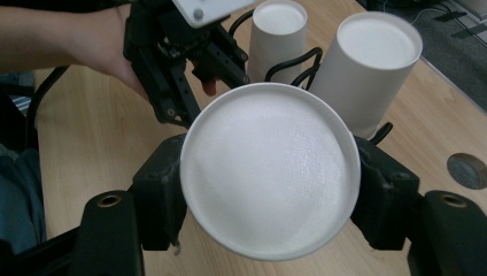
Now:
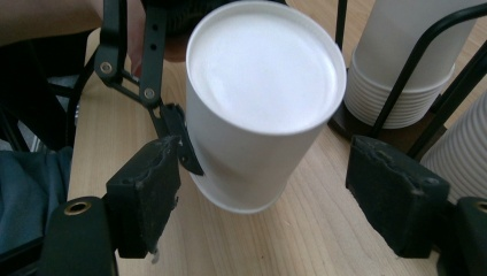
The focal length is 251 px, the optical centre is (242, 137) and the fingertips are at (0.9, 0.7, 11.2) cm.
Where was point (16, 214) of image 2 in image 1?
[8, 211]
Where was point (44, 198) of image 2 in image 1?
[25, 196]
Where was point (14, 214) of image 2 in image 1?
[6, 211]
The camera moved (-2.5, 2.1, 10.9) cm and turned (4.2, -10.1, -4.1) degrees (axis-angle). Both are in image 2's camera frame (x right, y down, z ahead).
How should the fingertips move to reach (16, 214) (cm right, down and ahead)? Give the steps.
Match in image 1: (8, 211)
Lens distortion: small
With the camera's turn undone = (8, 211) rotated by (-4.2, 10.1, 4.1) degrees = (72, 206)
Parallax in x = 72 − 16 = 56 px
Pixels from centre = 72 − 242 = -170 px
Depth = (focal length × move right − pixels from centre × move ahead) ÷ parallax = (251 × (-2.5) − (-170) × 10.9) ÷ 56 = (-627.5 − (-1853)) ÷ 56 = 1225.5 ÷ 56 = 21.9 cm
Right of the camera ≈ -20.0 cm
Down from the camera ≈ 6.7 cm
Offset = (right, down, depth) − fingertips = (-20.0, 6.7, 21.9) − (0.9, 0.7, 11.2) = (-20.9, 6.0, 10.7) cm
Between the fingers? no
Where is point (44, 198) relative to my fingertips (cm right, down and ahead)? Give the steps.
Match in image 1: (25, 196)
Lens distortion: small
With the camera's turn undone = (25, 196) rotated by (-4.2, 10.1, 4.1) degrees = (86, 195)
Parallax in x = 86 − 44 = 42 px
Pixels from centre = 86 − 242 = -156 px
Depth = (focal length × move right − pixels from centre × move ahead) ÷ parallax = (251 × (-2.5) − (-156) × 10.9) ÷ 42 = (-627.5 − (-1700.4)) ÷ 42 = 1072.9 ÷ 42 = 25.5 cm
Right of the camera ≈ -20.5 cm
Down from the camera ≈ 6.2 cm
Offset = (right, down, depth) − fingertips = (-20.5, 6.2, 25.5) − (0.9, 0.7, 11.2) = (-21.4, 5.5, 14.3) cm
Between the fingers? no
